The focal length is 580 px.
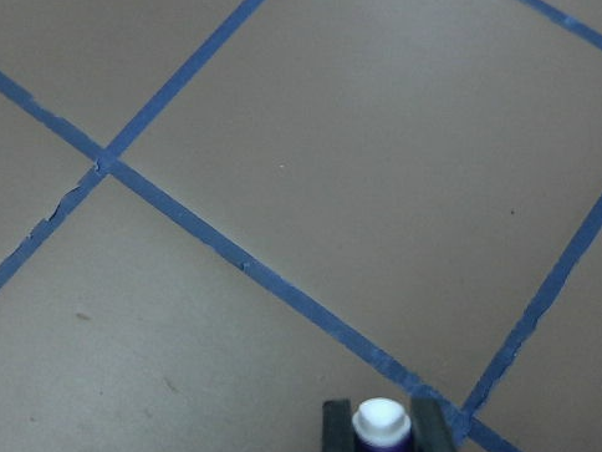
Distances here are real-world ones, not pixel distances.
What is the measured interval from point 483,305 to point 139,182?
0.20m

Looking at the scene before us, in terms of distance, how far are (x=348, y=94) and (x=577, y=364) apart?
7.74 inches

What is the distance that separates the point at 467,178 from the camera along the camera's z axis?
32.5 cm

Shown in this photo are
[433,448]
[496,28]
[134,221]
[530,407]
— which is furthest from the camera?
[496,28]

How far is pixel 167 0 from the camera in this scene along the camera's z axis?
0.37m

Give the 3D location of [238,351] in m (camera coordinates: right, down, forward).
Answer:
(-0.033, 0.065, 0.302)

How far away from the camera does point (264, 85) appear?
1.146 ft

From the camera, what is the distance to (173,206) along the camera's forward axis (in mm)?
329

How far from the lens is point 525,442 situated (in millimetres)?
281

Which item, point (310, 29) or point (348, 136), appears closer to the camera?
point (348, 136)

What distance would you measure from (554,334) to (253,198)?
178 mm

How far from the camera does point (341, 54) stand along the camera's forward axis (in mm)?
353

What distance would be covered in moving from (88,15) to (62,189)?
0.12m

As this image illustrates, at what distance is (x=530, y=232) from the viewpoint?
313mm

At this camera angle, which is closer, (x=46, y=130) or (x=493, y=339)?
(x=493, y=339)

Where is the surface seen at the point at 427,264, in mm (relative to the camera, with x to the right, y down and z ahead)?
(69, 21, 311)

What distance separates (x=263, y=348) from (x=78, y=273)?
109 mm

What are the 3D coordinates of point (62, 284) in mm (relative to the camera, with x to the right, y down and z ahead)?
(-128, 32, 319)

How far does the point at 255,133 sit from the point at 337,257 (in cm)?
8.8

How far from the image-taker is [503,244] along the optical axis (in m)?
0.31

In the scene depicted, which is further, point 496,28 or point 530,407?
point 496,28

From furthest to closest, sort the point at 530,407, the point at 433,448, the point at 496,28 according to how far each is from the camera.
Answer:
the point at 496,28 → the point at 530,407 → the point at 433,448

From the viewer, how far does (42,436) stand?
0.970ft
